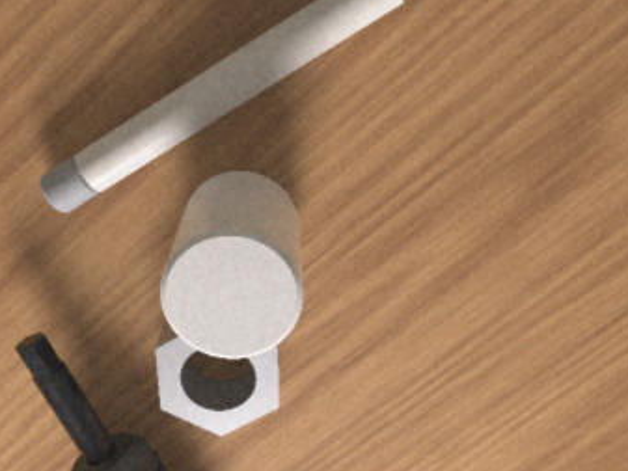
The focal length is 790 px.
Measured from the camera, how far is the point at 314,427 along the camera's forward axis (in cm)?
23.5

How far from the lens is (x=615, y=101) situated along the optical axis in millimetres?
204

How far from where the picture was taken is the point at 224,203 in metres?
0.181

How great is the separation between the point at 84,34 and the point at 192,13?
0.087 feet

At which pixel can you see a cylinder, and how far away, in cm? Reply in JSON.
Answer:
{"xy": [235, 267], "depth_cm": 16.6}

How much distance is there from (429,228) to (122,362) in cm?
9.5

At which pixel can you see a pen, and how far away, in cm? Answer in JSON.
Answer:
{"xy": [241, 75], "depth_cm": 18.8}

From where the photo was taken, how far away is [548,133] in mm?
207

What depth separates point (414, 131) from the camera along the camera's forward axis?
20.5 cm

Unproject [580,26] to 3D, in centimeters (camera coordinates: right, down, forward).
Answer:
(6.5, -5.0, 19.8)

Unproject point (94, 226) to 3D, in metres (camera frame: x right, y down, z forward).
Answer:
(-0.058, -0.002, 0.211)

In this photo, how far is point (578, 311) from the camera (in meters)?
0.225

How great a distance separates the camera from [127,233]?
0.212 m

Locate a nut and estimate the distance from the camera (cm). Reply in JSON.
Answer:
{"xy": [213, 393], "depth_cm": 22.0}

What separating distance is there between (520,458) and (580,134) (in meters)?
0.102

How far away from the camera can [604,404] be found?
23.6 centimetres
